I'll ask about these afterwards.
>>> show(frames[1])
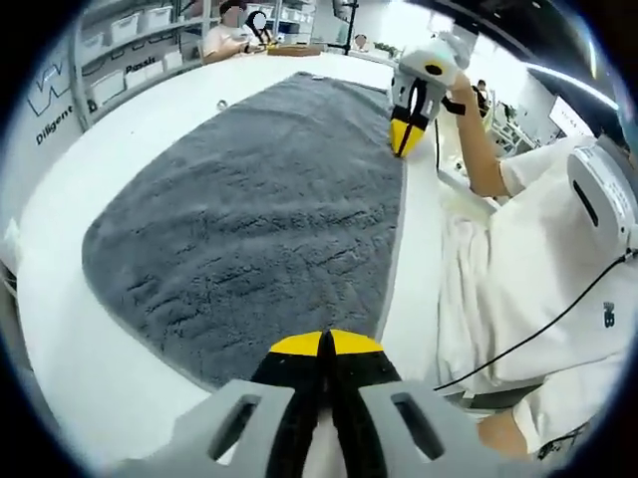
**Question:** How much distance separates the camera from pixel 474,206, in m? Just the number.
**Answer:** 0.416

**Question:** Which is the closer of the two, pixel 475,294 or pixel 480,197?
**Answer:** pixel 475,294

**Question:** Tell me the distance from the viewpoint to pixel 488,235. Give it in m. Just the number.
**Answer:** 0.277

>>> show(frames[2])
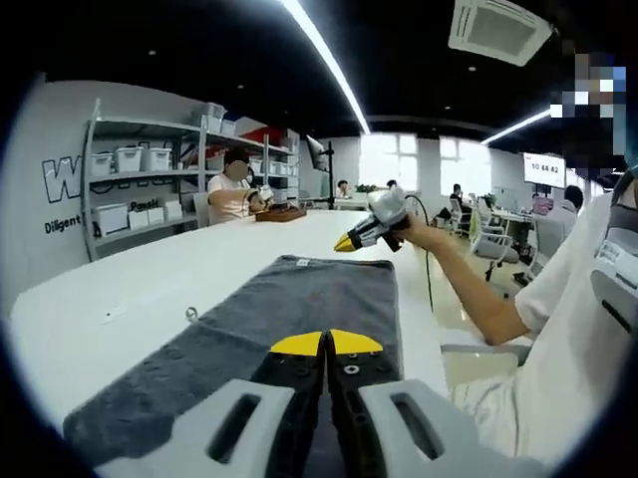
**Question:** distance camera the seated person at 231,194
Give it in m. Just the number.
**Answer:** 1.382

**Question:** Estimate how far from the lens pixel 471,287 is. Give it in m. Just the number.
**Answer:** 0.338

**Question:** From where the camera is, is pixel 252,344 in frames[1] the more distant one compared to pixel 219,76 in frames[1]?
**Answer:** no

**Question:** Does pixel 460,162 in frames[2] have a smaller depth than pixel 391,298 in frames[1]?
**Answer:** no

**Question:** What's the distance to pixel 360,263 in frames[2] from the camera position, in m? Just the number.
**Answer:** 0.573

